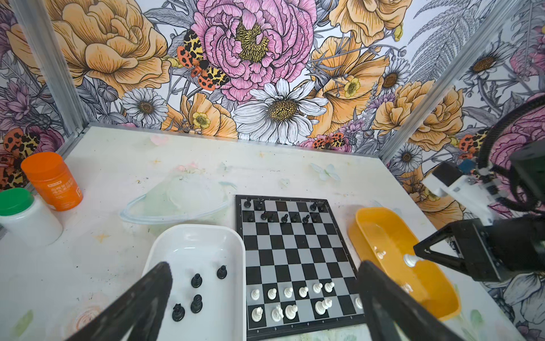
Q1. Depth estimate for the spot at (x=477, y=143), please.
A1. about 0.63 metres

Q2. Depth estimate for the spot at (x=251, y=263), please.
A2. about 0.40 metres

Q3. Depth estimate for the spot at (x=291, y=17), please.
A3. about 0.52 metres

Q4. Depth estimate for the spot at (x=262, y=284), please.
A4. about 0.38 metres

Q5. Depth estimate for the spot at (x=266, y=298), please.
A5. about 0.36 metres

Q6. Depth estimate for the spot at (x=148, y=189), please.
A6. about 0.48 metres

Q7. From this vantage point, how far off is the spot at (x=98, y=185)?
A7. about 0.46 metres

